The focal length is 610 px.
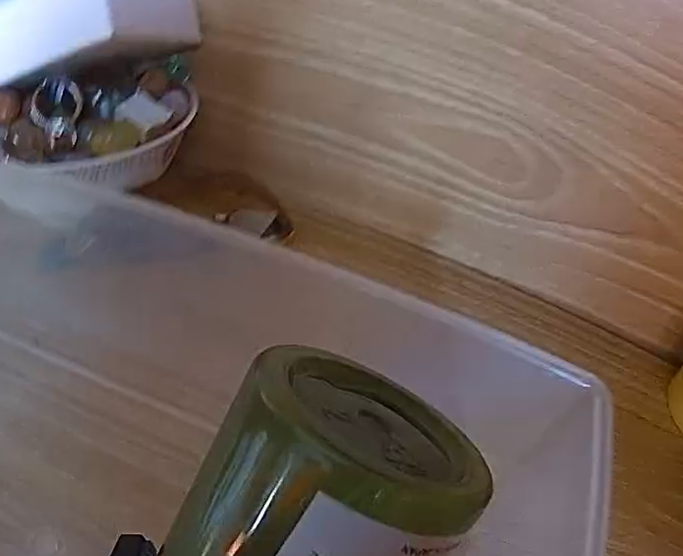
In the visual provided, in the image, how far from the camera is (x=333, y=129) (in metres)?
0.279

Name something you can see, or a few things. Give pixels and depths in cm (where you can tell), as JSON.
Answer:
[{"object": "green bottle", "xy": [326, 525], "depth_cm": 7.0}, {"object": "clear bin", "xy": [590, 438]}]

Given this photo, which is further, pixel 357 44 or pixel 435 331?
pixel 357 44

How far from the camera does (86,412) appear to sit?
191mm

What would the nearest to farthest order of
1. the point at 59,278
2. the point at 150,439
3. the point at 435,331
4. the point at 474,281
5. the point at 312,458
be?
the point at 312,458 < the point at 435,331 < the point at 150,439 < the point at 59,278 < the point at 474,281

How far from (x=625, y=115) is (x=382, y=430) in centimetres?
21.1

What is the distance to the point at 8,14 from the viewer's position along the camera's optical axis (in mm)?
203

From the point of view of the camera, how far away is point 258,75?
0.271 meters

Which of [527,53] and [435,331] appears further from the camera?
[527,53]

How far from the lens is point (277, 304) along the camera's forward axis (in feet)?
0.554

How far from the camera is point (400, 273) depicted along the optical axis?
0.282 metres

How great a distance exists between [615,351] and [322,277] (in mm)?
190

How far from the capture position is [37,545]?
15.2cm

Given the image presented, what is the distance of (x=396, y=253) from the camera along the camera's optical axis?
0.964 ft

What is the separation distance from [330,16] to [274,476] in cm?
22.3

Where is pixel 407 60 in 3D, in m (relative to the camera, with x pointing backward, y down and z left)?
(-0.251, -0.095, -0.030)

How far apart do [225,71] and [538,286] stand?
0.597ft

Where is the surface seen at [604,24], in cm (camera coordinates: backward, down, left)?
(-21.5, -10.6, -10.7)
